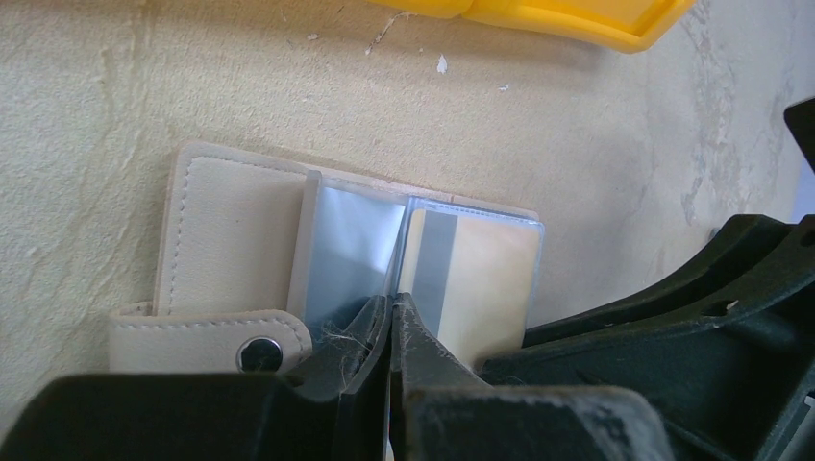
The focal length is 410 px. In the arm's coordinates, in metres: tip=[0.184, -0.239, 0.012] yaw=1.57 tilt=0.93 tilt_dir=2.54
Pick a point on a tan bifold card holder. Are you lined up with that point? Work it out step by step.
Tan bifold card holder: at (238, 213)
Going straight down, the gripper lands at: (380, 299)
Offset right in the picture ≈ -0.050 m
Offset up in the picture ≈ 0.034 m
Picture right, in the arm's axes = (cos(yaw), sin(yaw)) = (cos(1.57), sin(1.57)) = (0.001, 1.000)
Picture up, in the arm's axes = (-sin(yaw), cos(yaw)) = (-1.000, 0.001)
Move = offset right × picture right + offset up × picture up = -0.050 × (0.001, 1.000) + 0.034 × (-1.000, 0.001) = (-0.034, -0.050) m
Target = tip + move = (0.184, -0.239) + (-0.034, -0.050) = (0.150, -0.289) m
Distance to move = √((-0.034)² + (-0.050)²) = 0.060 m
Lined up (within 0.02 m)? 0.060 ≥ 0.02, so no
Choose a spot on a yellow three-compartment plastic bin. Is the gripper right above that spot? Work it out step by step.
Yellow three-compartment plastic bin: at (624, 24)
Going straight down, the gripper lands at: (380, 299)
Offset right in the picture ≈ 0.098 m
Offset up in the picture ≈ 0.111 m
Picture right, in the arm's axes = (cos(yaw), sin(yaw)) = (cos(1.57), sin(1.57)) = (0.001, 1.000)
Picture up, in the arm's axes = (-sin(yaw), cos(yaw)) = (-1.000, 0.001)
Move = offset right × picture right + offset up × picture up = 0.098 × (0.001, 1.000) + 0.111 × (-1.000, 0.001) = (-0.111, 0.098) m
Target = tip + move = (0.184, -0.239) + (-0.111, 0.098) = (0.073, -0.141) m
Distance to move = √((-0.111)² + 0.098²) = 0.148 m
Lined up (within 0.02 m)? 0.148 ≥ 0.02, so no
